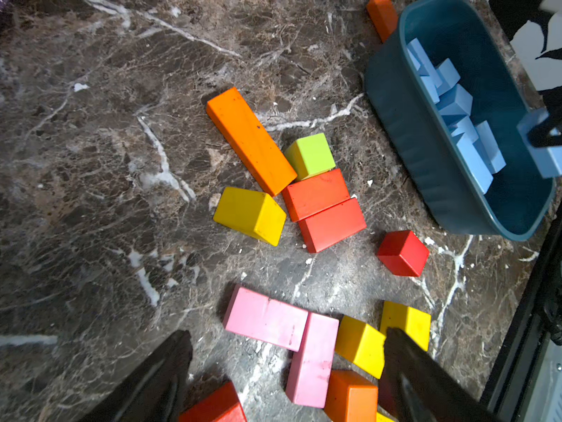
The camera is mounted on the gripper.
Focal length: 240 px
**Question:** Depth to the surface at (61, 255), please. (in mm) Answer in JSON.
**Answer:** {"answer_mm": 150}

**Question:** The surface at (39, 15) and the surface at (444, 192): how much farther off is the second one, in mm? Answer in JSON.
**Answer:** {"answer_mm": 69}

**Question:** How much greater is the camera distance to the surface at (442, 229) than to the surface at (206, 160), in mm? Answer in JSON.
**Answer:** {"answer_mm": 91}

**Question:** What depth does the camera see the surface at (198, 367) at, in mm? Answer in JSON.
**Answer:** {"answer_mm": 169}

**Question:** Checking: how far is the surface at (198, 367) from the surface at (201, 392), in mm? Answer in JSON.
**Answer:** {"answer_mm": 15}

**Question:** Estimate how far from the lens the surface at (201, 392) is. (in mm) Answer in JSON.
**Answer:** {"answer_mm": 167}

